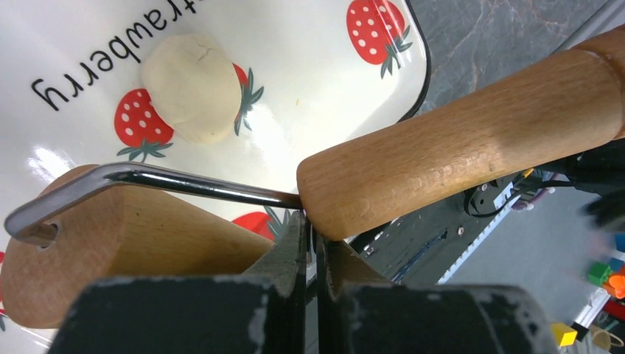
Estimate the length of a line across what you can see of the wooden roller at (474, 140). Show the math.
Physical size ≈ 2.4 cm
Opposite edges: (457, 99), (490, 179)
Size in the image = sqrt((490 - 457)^2 + (179 - 99)^2) = 87 px
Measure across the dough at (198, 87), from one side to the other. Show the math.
Physical size ≈ 5.6 cm
Opposite edges: (168, 124), (226, 54)
Size in the image = sqrt((226 - 168)^2 + (124 - 54)^2) = 91 px
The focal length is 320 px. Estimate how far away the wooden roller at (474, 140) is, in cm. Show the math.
Depth = focal length * physical size / size in the image = 320 * 2.4 / 87 = 8.8 cm
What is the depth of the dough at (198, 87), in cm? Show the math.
Depth = focal length * physical size / size in the image = 320 * 5.6 / 91 = 19.7 cm
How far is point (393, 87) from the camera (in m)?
0.27
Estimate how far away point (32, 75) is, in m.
0.16
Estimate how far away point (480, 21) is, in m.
0.31
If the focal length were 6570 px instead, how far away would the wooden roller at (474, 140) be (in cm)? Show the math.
Depth = focal length * physical size / size in the image = 6570 * 2.4 / 87 = 181.2 cm
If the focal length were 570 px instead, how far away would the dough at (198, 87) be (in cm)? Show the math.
Depth = focal length * physical size / size in the image = 570 * 5.6 / 91 = 35.1 cm
